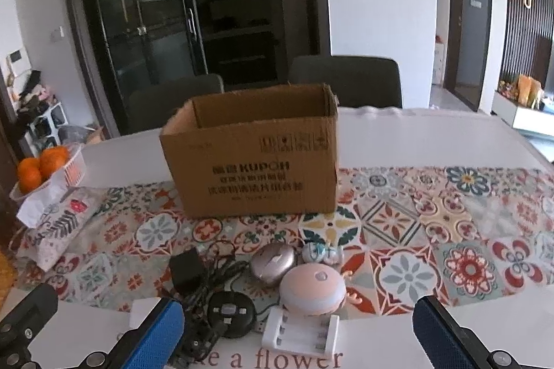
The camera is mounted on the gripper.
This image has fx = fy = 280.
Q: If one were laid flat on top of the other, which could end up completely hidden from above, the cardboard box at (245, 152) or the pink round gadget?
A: The pink round gadget.
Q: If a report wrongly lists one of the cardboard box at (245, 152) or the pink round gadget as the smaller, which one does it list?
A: The cardboard box.
